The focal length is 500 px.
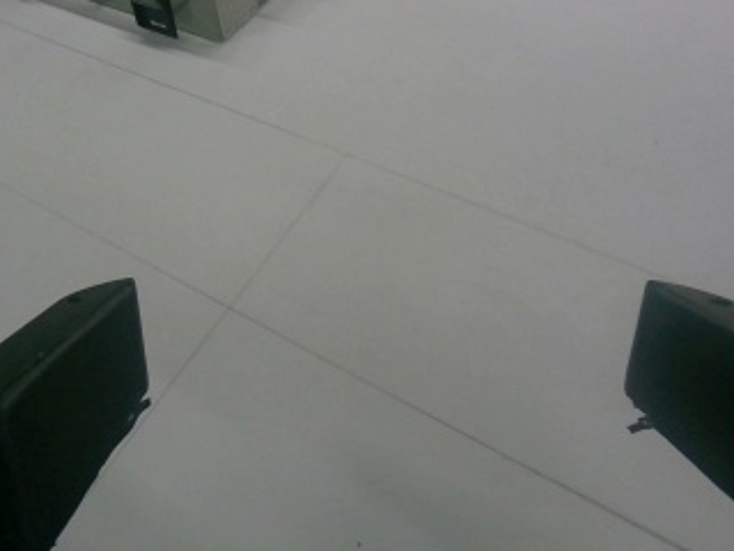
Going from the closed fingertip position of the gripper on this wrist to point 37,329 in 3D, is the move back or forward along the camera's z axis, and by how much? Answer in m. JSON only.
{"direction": "back", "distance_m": 0.044}

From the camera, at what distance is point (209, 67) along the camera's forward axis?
269mm

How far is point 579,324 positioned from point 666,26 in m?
0.205

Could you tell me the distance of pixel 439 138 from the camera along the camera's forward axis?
242mm

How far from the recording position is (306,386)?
17.8 cm

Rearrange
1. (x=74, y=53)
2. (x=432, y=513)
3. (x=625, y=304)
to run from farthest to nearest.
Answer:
(x=74, y=53) → (x=625, y=304) → (x=432, y=513)

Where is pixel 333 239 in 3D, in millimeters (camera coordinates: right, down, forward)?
(-14, -15, 211)

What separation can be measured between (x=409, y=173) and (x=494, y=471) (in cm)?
13.1

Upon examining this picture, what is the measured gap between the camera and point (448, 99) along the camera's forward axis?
256mm

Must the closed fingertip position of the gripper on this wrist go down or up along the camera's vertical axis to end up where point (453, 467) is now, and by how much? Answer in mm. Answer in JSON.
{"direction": "down", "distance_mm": 54}

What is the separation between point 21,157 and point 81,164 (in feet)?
0.107

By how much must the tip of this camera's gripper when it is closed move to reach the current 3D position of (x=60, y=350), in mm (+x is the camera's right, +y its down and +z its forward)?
(-43, 2, -48)

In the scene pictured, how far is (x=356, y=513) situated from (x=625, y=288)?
13.3 cm

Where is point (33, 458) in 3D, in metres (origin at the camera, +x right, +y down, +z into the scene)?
(-0.042, 0.023, 0.059)

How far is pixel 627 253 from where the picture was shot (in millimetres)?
209

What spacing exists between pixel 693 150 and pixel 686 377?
0.654 ft

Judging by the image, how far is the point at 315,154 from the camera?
23.6 cm

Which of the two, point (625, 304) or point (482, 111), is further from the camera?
point (482, 111)

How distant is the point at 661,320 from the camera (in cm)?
8.7

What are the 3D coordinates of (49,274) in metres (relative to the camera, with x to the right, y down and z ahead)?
(-0.134, -0.001, 0.200)

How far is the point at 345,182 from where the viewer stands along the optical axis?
22.7 centimetres

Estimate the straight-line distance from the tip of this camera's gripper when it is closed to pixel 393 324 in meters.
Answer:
0.080

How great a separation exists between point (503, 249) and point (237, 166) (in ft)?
0.414

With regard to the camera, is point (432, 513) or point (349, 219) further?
point (349, 219)

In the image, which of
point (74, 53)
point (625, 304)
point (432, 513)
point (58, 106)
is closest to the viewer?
point (432, 513)

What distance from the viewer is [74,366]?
6.7 cm
